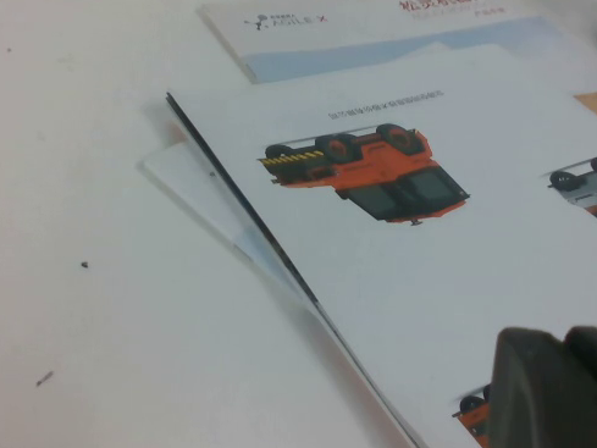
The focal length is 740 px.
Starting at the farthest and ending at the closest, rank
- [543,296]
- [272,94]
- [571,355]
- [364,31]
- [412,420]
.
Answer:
[364,31]
[272,94]
[543,296]
[412,420]
[571,355]

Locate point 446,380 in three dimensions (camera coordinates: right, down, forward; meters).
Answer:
(0.049, 0.051, 0.246)

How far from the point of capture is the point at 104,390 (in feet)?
0.77

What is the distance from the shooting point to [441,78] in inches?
15.43

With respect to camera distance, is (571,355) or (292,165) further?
(292,165)

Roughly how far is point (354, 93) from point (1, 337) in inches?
8.11

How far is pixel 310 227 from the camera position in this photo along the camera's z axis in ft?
0.96

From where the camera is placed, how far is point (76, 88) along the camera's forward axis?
344 millimetres

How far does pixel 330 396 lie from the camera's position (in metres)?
0.24

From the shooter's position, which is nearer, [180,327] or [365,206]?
[180,327]

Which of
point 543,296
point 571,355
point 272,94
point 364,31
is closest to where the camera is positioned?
point 571,355

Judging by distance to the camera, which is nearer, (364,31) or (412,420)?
(412,420)

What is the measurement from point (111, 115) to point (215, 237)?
0.291 ft

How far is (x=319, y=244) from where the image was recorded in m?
0.29

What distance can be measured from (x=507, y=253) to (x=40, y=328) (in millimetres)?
177

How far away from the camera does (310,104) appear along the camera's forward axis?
0.36 meters

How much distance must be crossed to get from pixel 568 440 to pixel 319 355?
0.567 ft

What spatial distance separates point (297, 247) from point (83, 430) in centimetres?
10.3

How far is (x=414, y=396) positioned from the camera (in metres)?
0.24

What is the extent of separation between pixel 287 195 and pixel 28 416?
5.14 inches

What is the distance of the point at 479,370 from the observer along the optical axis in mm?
251

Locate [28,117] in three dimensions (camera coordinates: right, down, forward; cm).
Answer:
(-11.8, -4.7, 32.5)

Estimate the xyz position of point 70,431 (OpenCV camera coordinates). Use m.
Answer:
(-0.069, 0.063, 0.225)
